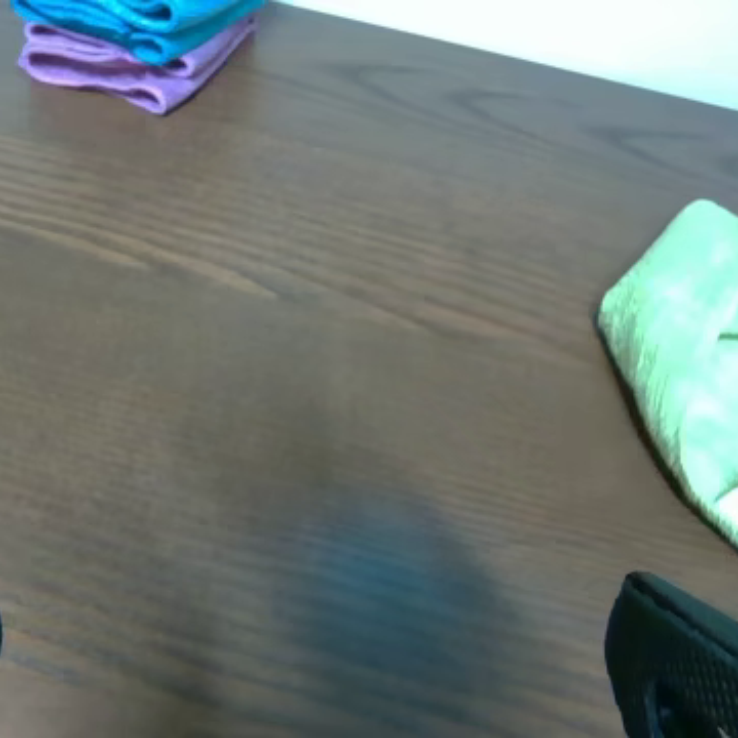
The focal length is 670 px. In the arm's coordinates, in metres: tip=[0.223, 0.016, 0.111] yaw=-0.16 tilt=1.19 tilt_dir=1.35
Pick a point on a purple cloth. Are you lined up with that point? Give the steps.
Purple cloth: pixel (72, 60)
Going straight down, the gripper lands: below the image
Gap right in the image ~ -0.125 m
Gap up in the image ~ 0.372 m
Image right, in the arm's axes = (cos(yaw), sin(yaw)) = (cos(-0.16), sin(-0.16)) = (0.987, -0.159)
Image up, in the arm's axes = (-sin(yaw), cos(yaw)) = (0.159, 0.987)
Move = gap right * image right + gap up * image up = -0.125 * (0.987, -0.159) + 0.372 * (0.159, 0.987) = (-0.064, 0.387) m
Target = tip + move = (0.223, 0.016) + (-0.064, 0.387) = (0.159, 0.403) m
Distance to move = sqrt((-0.064)**2 + 0.387**2) = 0.392 m
Lined up (within 0.02 m)? 0.392 >= 0.02, so no
